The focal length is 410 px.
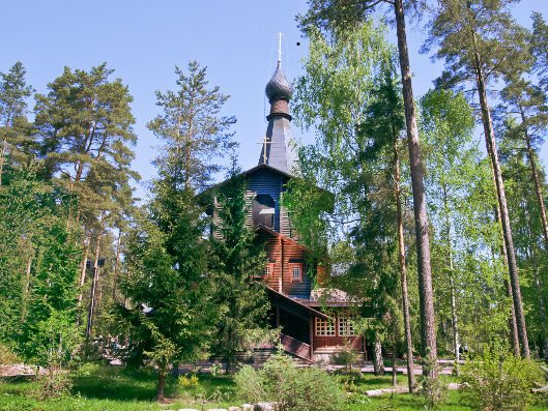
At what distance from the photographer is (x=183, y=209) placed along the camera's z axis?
12619 millimetres

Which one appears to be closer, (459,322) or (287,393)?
(287,393)

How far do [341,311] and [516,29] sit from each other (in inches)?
480

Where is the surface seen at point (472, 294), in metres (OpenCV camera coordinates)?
(7.74, 3.47, 15.97)

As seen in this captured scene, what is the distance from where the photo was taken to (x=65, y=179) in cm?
2301

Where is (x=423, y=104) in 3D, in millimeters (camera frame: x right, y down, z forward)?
(5979, -4067, 16462)

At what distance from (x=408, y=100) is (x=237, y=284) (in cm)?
899

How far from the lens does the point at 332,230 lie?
51.4 feet

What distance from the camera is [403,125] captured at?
43.2ft

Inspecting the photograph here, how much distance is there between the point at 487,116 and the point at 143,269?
12.6 m

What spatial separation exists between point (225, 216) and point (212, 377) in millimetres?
6248

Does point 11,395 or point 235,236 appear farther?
point 235,236

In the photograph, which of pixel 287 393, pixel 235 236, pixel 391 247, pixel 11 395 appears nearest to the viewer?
pixel 287 393

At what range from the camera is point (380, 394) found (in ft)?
36.3

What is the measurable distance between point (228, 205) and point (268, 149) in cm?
1754

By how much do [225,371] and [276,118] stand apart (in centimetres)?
2331

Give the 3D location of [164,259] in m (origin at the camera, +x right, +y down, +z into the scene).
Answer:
(-3.09, 1.52, 11.63)

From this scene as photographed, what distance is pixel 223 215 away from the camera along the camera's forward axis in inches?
662

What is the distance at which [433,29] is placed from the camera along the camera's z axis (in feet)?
44.7

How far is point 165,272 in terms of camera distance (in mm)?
11590

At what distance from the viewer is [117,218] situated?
86.1ft

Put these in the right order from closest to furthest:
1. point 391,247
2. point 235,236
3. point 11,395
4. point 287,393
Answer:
point 287,393 < point 11,395 < point 391,247 < point 235,236

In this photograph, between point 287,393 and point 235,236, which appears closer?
point 287,393
